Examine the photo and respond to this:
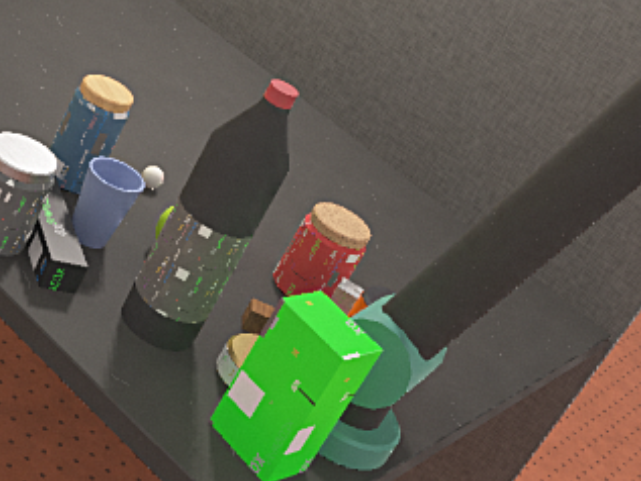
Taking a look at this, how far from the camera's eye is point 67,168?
4.999 feet

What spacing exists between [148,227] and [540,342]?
0.604 m

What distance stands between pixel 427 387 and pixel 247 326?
0.811 ft

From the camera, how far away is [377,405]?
1.319 m

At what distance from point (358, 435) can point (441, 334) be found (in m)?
0.146

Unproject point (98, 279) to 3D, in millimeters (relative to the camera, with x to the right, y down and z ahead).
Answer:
(-247, 45, 1418)

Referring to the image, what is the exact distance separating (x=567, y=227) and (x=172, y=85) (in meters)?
0.911

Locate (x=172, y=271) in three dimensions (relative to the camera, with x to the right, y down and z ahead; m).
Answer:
(-0.153, 0.033, 1.328)

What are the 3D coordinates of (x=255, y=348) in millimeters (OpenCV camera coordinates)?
(-63, 106, 1259)

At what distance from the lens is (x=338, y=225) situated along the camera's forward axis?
5.126ft

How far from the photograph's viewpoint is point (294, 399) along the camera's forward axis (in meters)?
1.236

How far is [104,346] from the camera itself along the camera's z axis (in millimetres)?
1321

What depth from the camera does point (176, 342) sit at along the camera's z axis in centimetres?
137.1

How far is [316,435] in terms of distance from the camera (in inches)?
50.17

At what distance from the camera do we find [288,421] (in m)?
1.242

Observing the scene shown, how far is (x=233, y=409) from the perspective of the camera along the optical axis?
4.207ft

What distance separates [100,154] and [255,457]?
17.79 inches
